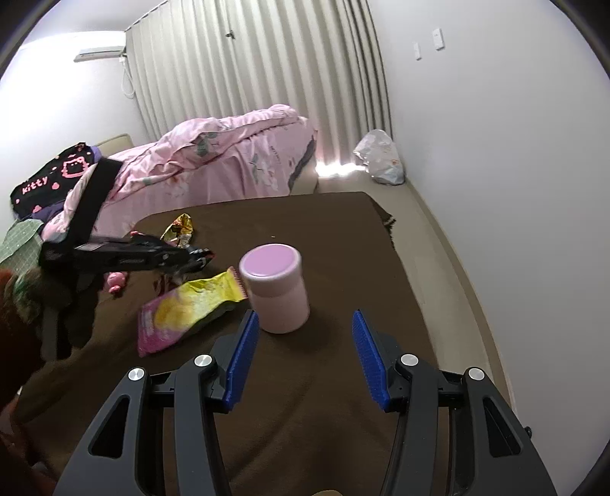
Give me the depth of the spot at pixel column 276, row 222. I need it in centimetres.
It's 39.1 cm away.
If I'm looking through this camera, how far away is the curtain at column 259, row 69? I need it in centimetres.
Its depth is about 171.2 cm.
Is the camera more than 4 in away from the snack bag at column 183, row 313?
Yes
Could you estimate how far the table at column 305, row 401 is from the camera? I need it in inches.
Approximately 6.0 in.
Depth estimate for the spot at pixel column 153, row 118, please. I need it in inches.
Roughly 80.5 in from the viewpoint.
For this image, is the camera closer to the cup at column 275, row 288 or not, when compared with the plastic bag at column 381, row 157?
Yes
